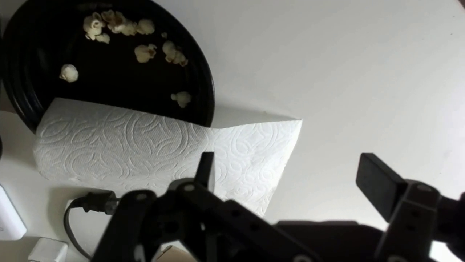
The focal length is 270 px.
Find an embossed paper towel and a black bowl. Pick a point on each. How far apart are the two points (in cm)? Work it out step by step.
Embossed paper towel: at (123, 146), depth ~ 25.7 cm
Black bowl: at (116, 78), depth ~ 27.5 cm
Offset in the image plane ~ 7.1 cm
Depth offset = 27.5 - 25.7 = 1.8 cm
Straight-line distance = sqrt(offset in the image plane**2 + depth offset**2) = sqrt(7.1**2 + 1.8**2) = 7.3 cm
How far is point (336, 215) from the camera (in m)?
0.40
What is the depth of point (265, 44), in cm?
26.4
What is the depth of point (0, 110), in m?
0.30
